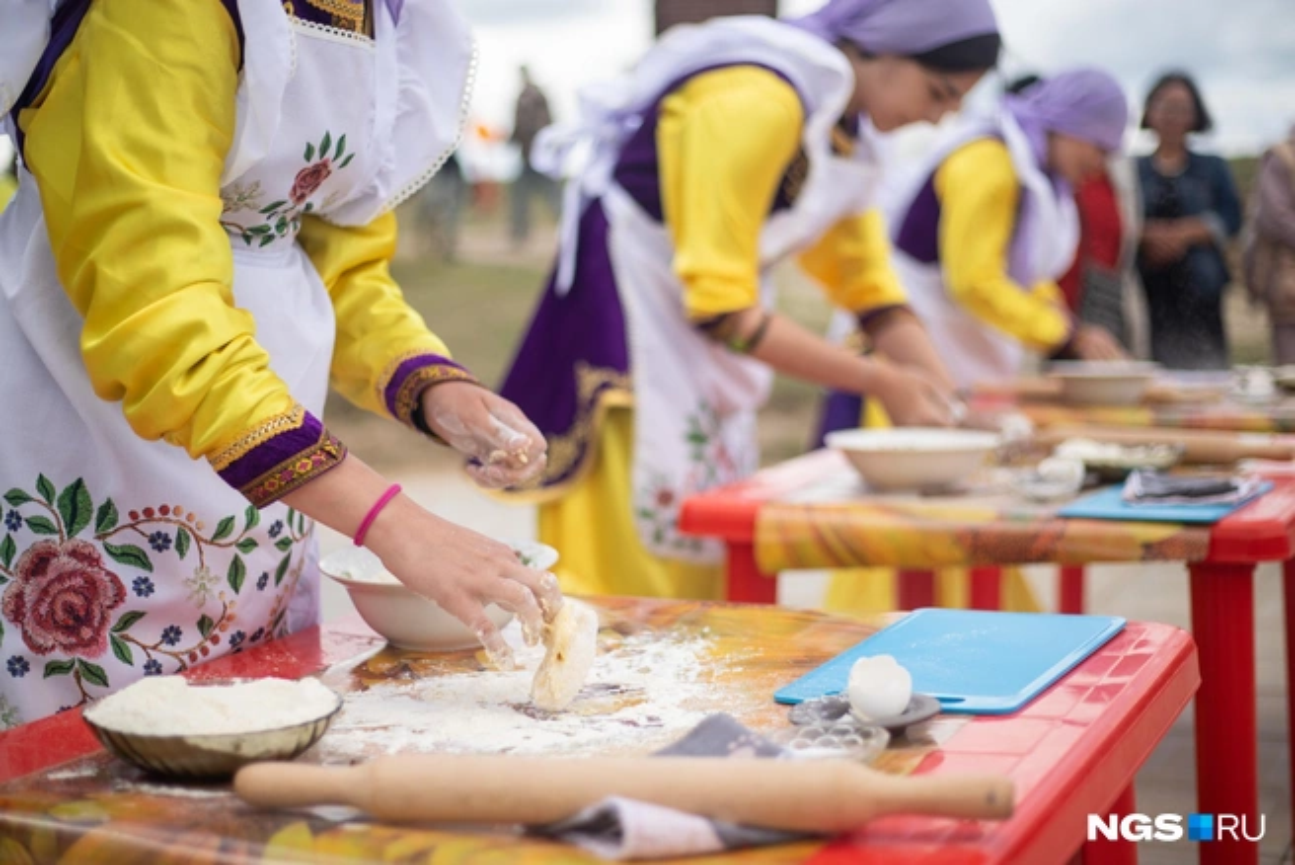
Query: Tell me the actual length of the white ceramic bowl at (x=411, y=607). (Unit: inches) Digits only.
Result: 7.0
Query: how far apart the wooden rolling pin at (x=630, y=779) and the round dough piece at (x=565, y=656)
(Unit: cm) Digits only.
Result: 25.5
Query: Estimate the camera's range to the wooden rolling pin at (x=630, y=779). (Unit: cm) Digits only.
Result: 135.6
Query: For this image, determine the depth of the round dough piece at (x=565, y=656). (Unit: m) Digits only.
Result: 1.602
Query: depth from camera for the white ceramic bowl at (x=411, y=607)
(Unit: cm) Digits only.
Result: 174.4
